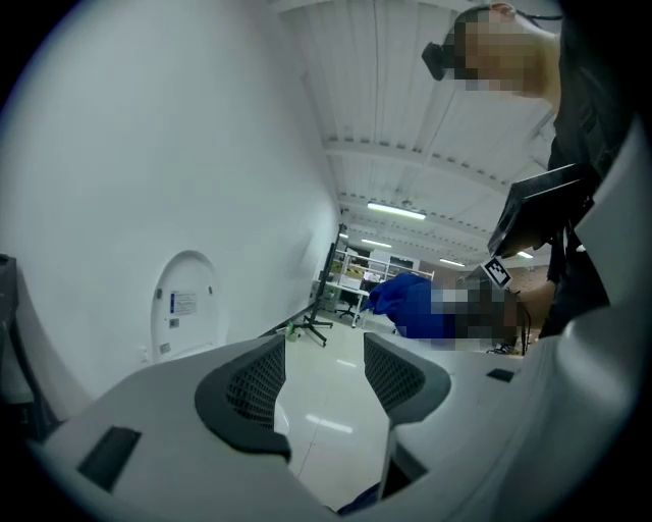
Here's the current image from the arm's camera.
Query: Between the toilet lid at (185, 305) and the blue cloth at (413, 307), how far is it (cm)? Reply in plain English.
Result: The vector from the blue cloth at (413, 307) to the toilet lid at (185, 305) has a length of 82 cm.
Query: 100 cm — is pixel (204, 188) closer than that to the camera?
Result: yes
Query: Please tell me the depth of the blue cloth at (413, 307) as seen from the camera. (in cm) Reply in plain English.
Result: The depth of the blue cloth at (413, 307) is 22 cm.
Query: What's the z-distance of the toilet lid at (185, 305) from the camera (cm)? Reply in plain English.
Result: As far as I can tell, the toilet lid at (185, 305) is 52 cm from the camera.
